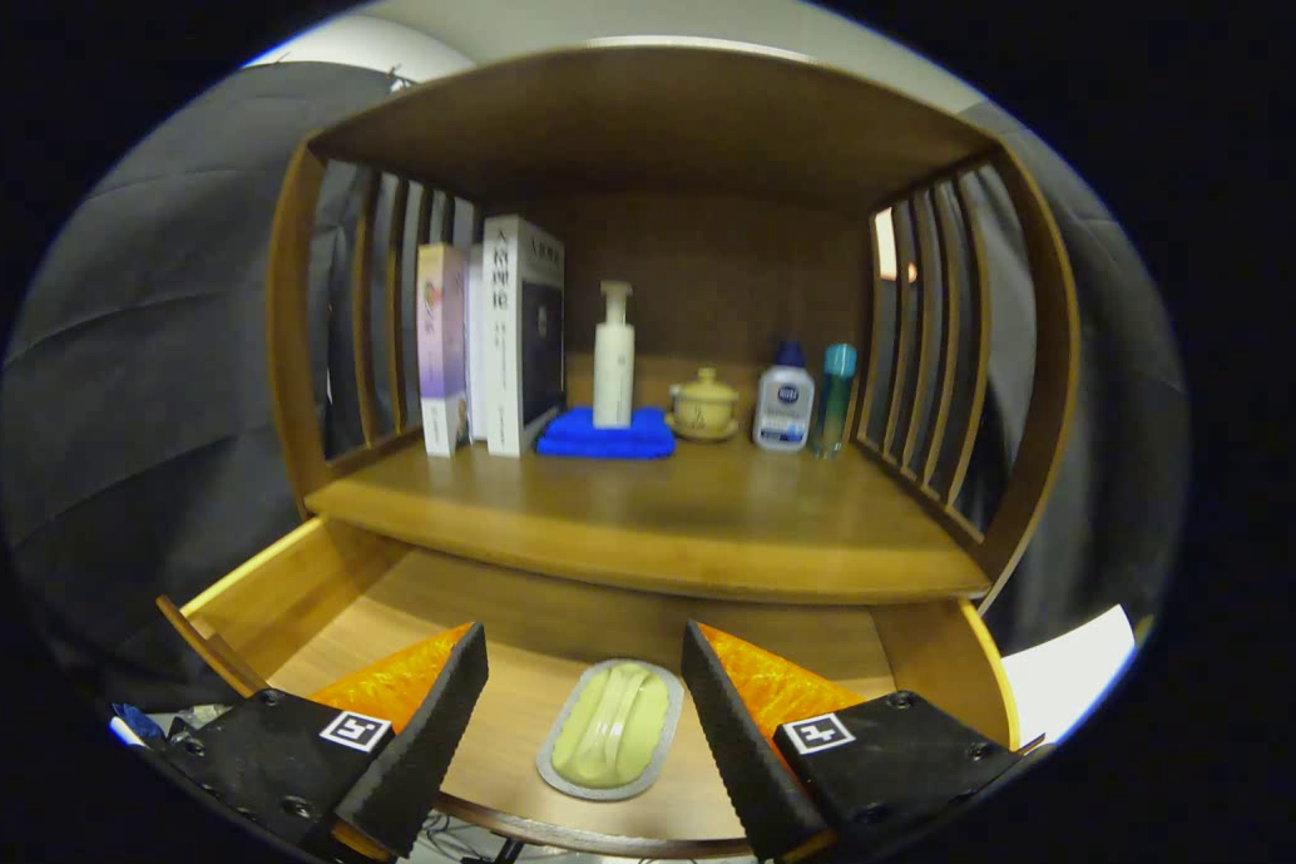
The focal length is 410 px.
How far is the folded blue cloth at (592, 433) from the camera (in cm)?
41.3
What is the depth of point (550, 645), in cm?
29.5
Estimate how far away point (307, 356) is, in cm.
27.0
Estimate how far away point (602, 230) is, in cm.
46.3
